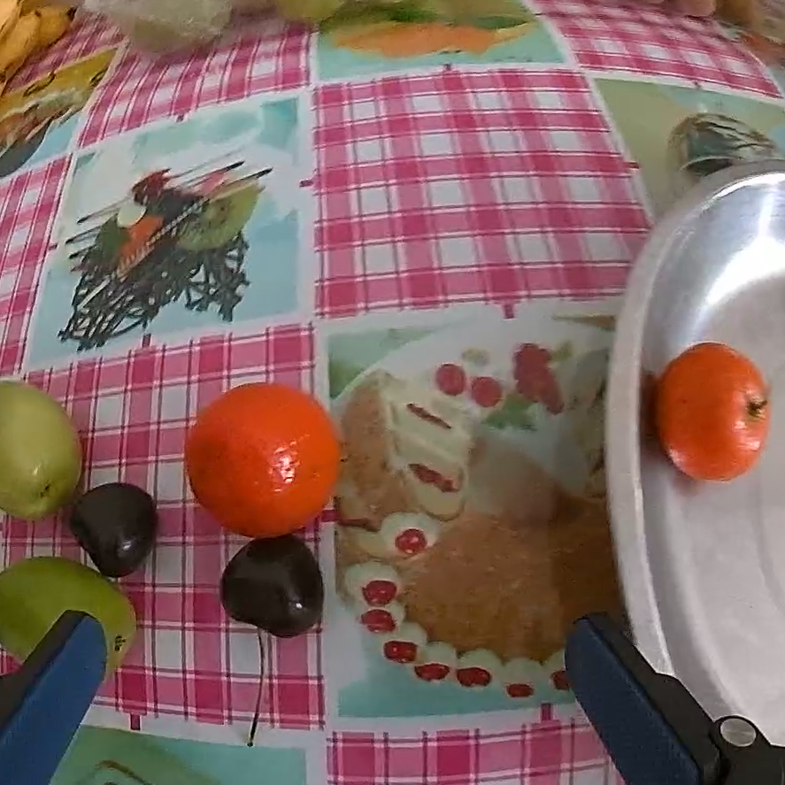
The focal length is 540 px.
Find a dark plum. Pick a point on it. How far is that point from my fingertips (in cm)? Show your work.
Where the fingertips would meet: pixel (336, 609), depth ≈ 12.9 cm
Dark plum: pixel (271, 583), depth ≈ 13.5 cm
Ahead = object depth − fingertip depth = 13.5 − 12.9 = 0.6 cm
Right of the fingertips ≈ -1.7 cm
Down from the fingertips ≈ -0.5 cm
Straight-line distance = √(ahead² + right² + down²) = √(0.6² + (-1.7)² + (-0.5)²) = 1.9 cm
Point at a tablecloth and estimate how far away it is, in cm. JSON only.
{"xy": [424, 119], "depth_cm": 18.5}
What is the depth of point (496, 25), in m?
0.196
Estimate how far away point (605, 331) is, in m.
0.152
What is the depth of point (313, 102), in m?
0.199
